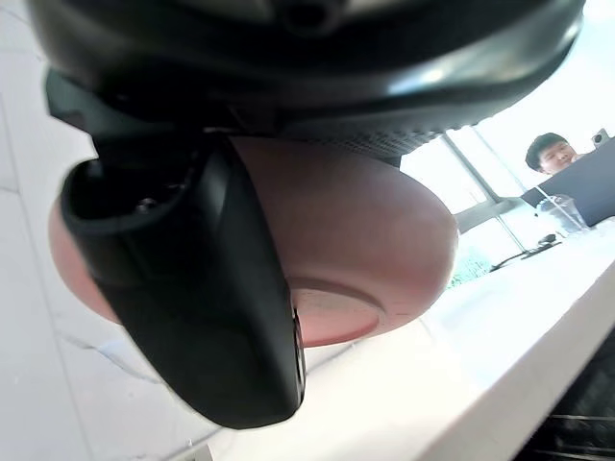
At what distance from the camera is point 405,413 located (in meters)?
0.190

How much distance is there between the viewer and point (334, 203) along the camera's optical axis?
0.072 metres

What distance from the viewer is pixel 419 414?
179 millimetres

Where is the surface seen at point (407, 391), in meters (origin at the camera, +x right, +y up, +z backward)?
(0.073, -0.119, -0.220)

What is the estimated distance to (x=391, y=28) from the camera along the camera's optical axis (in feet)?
0.141

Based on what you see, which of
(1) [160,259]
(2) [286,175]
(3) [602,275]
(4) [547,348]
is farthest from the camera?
(3) [602,275]

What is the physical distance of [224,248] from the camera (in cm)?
5.0

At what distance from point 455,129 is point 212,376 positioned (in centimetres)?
7.5

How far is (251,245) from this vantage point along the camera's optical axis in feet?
0.188

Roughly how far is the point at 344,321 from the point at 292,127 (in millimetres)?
75

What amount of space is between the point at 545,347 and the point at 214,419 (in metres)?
0.239

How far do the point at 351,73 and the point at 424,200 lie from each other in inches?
1.93

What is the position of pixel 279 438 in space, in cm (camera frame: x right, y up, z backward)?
(-3.2, -19.9, -28.3)

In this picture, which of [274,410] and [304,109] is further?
[274,410]

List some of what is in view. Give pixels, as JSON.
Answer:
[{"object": "person", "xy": [549, 151]}]

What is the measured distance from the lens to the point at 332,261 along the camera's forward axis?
7.7 cm

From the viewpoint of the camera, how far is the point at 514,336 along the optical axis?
231mm

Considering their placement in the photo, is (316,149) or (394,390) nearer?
(316,149)
